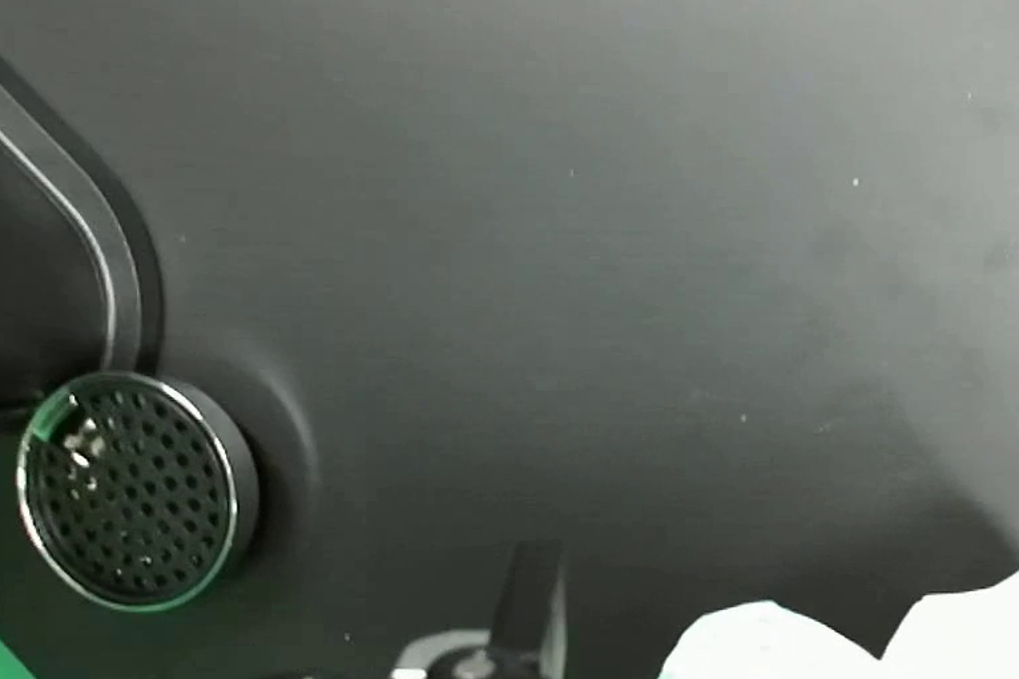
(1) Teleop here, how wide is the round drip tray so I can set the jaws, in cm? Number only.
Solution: 9
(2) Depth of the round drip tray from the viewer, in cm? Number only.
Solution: 36
